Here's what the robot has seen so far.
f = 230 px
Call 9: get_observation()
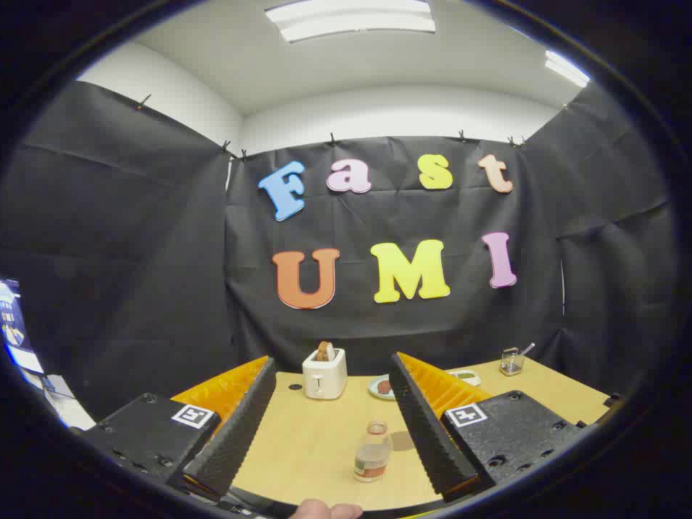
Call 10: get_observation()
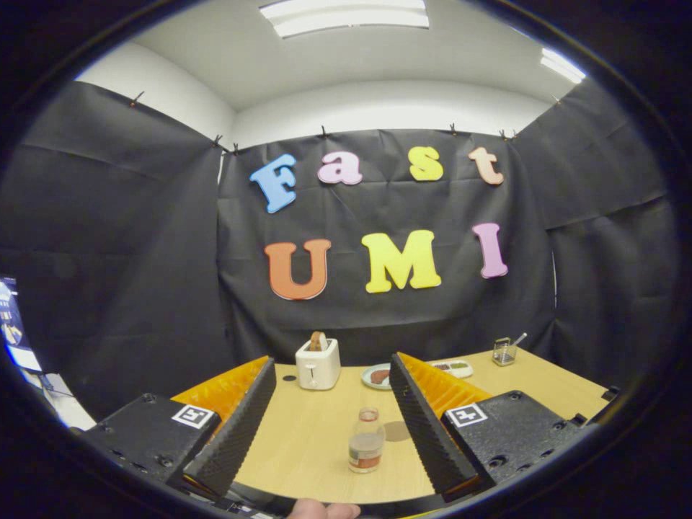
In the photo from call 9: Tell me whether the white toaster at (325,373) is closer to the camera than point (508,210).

yep

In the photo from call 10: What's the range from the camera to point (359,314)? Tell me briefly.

Its depth is about 99.9 cm.

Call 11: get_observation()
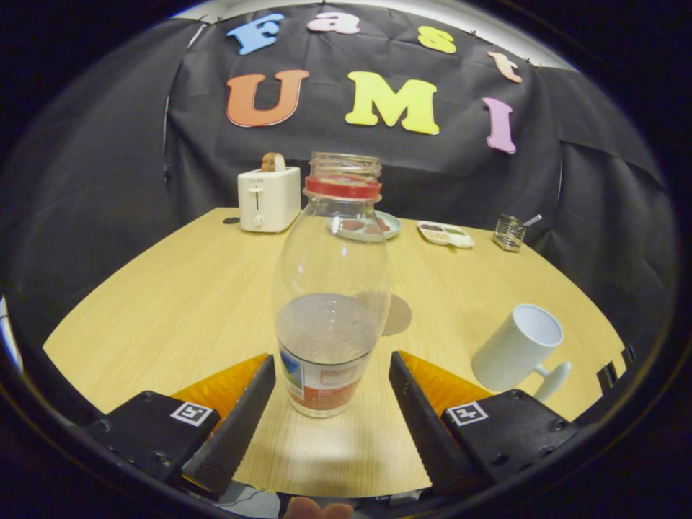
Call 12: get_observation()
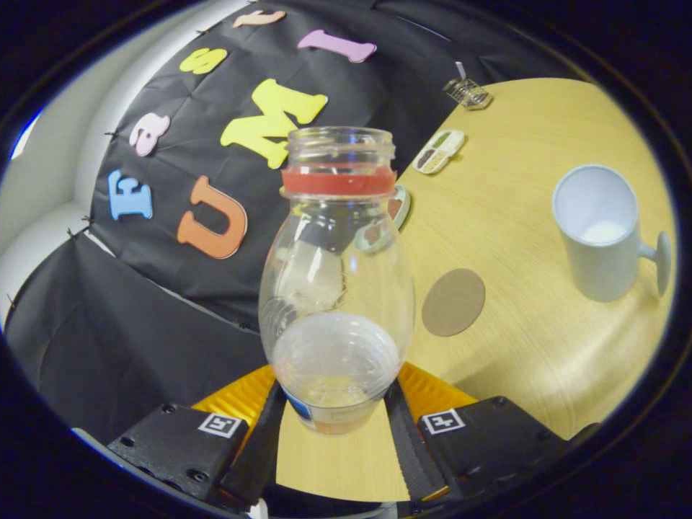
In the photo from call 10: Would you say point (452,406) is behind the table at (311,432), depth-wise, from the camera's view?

nope

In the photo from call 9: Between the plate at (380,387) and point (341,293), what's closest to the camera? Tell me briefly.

The plate at (380,387), by the look of it.

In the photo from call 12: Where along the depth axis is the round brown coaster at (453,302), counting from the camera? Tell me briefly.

About 25.2 cm.

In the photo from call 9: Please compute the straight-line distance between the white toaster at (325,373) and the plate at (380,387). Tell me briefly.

Just about 24.6 cm.

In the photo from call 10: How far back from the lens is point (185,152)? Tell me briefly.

About 87.2 cm.

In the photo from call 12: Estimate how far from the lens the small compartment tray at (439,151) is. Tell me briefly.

I'd say 48.1 cm.

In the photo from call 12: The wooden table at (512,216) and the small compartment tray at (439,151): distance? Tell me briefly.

My estimate is 34.6 cm.

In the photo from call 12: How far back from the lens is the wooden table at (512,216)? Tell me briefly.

It's roughly 23.7 cm from the lens.

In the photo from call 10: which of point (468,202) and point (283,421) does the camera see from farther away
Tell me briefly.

Point (468,202).

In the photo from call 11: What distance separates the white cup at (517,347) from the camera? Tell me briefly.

It's 15.3 cm away.

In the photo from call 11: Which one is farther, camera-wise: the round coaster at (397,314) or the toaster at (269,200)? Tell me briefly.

I think the toaster.

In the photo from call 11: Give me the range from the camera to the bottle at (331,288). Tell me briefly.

Somewhere near 9.6 cm.

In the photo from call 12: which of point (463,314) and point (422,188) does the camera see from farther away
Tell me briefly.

Farther: point (422,188)

